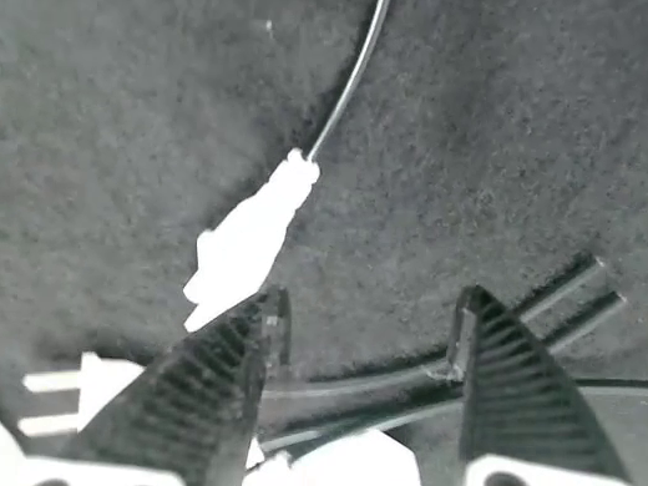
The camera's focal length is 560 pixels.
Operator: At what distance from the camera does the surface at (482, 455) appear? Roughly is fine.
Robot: 0.08 meters
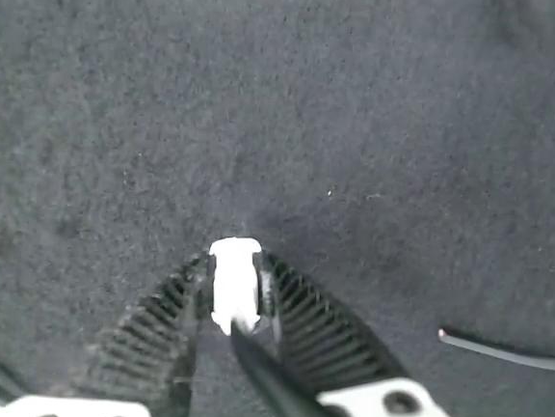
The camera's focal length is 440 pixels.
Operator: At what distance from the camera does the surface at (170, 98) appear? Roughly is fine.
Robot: 0.13 meters
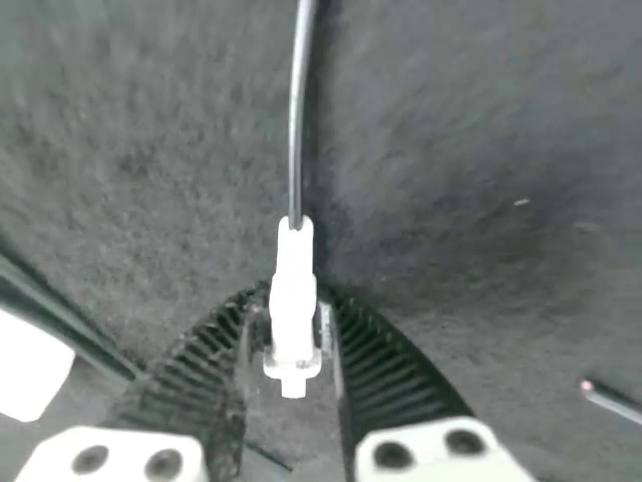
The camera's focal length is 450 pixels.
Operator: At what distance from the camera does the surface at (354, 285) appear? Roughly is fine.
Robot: 0.12 meters
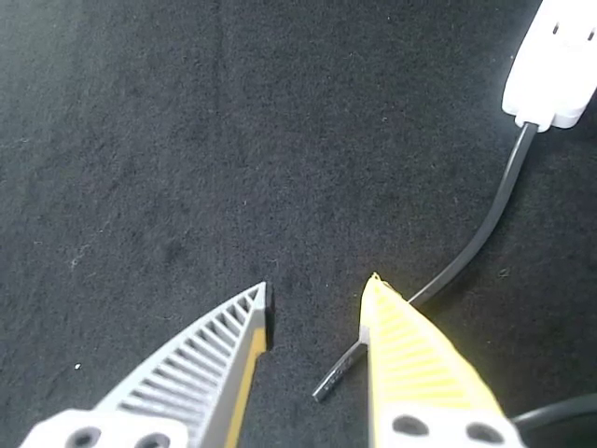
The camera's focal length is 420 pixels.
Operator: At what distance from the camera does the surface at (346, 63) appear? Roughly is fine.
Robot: 0.22 meters
